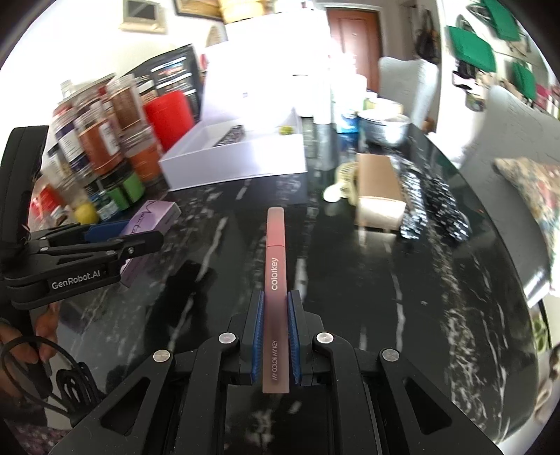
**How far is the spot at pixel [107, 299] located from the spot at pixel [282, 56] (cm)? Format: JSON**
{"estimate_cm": 62.6}

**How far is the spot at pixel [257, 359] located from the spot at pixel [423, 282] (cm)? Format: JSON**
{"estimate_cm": 16.3}

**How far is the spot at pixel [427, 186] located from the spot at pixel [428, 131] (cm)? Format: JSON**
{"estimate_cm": 213.3}

